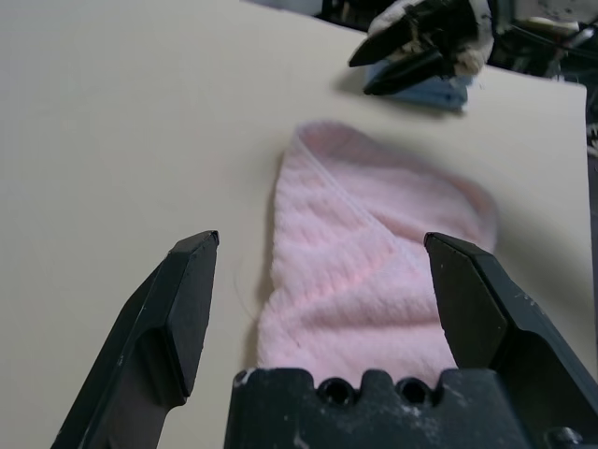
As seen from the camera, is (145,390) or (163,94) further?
(163,94)

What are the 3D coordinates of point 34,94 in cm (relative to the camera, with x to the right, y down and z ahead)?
(-32.3, -16.1, 45.2)

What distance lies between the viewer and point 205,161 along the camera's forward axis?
38.1cm

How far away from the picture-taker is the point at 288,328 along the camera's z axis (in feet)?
0.793

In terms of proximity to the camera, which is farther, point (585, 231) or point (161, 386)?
point (585, 231)

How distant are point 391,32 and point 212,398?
1.390 ft

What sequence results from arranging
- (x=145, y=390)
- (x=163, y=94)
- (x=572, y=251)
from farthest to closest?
1. (x=163, y=94)
2. (x=572, y=251)
3. (x=145, y=390)

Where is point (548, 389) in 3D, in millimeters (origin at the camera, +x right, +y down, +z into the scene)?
(49, 32, 71)

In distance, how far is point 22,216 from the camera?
309 mm

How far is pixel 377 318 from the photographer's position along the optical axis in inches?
9.96

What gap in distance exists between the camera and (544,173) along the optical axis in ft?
1.359

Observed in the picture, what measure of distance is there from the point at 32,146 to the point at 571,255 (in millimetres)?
530

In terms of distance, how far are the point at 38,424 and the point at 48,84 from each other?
434mm

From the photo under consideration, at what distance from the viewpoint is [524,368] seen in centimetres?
7.8

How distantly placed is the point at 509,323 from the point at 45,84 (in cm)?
57.5

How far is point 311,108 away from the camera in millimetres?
479

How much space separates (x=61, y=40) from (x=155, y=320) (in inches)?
26.63

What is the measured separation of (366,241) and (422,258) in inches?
1.86

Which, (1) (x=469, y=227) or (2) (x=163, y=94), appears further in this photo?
(2) (x=163, y=94)

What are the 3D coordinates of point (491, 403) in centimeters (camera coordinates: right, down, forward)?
(3.0, 2.8, 5.7)

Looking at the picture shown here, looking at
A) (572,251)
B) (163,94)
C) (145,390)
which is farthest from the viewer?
(163,94)

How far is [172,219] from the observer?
31.9 cm

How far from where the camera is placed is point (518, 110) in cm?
52.1
